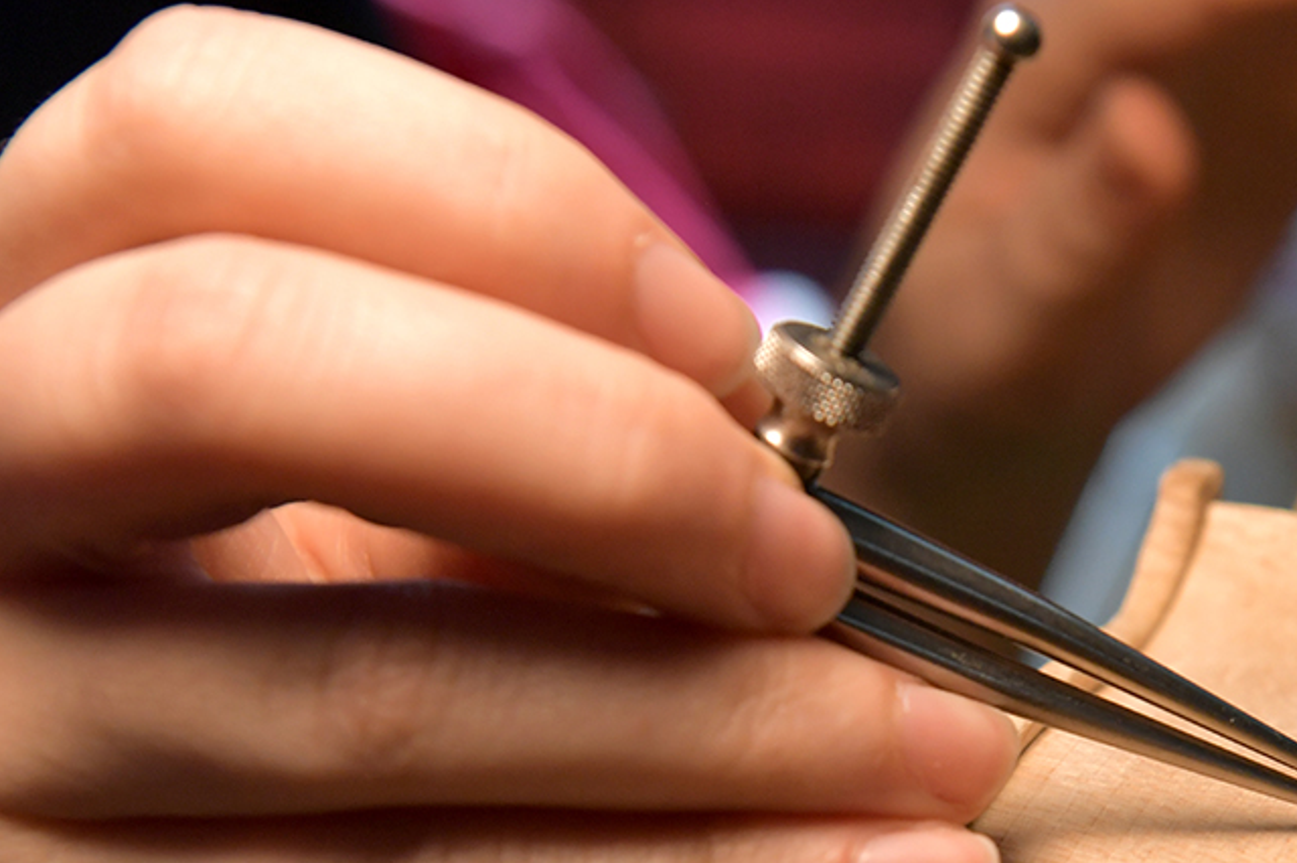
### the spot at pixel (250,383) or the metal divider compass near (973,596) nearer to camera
the spot at pixel (250,383)

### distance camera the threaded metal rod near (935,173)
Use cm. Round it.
approximately 16 cm

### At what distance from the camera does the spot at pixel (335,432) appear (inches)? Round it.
approximately 6 in

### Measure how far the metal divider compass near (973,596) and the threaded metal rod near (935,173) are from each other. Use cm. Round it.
approximately 3 cm

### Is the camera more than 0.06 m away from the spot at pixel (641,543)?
yes

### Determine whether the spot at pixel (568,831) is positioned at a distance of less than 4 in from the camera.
no

